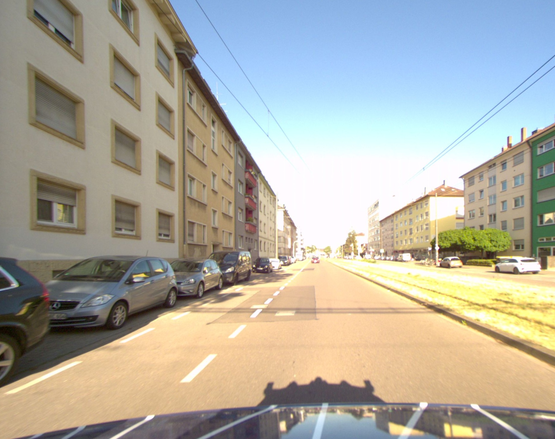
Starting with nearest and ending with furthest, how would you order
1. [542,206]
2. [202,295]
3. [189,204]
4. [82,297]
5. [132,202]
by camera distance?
[82,297] < [202,295] < [132,202] < [189,204] < [542,206]

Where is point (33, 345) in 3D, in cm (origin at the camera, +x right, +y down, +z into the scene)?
(-334, 179, 449)

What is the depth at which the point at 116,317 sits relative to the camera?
6.86 metres

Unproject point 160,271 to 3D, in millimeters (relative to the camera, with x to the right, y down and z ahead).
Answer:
(-3326, 1572, 9056)

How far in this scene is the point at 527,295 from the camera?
8.12m

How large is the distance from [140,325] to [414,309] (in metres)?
7.29

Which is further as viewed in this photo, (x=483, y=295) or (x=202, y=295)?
(x=202, y=295)

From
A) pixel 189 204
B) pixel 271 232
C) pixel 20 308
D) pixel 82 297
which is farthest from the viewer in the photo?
pixel 271 232

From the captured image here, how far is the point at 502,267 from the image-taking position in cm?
2335

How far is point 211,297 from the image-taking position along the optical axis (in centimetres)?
1218

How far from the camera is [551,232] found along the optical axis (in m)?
28.0

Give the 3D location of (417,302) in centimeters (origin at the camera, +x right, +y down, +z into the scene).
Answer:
(425, 250, 800)

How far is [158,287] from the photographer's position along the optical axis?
340 inches

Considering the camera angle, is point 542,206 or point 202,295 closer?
point 202,295

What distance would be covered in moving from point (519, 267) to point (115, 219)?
28.2 metres

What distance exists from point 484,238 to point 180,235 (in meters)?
35.3

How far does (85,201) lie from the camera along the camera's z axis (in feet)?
40.5

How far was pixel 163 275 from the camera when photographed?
9.24 meters

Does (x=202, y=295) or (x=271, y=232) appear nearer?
(x=202, y=295)

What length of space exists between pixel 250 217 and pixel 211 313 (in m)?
29.6

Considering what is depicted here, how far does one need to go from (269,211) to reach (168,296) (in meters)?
46.4

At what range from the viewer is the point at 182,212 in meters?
20.2

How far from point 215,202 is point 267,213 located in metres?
26.4
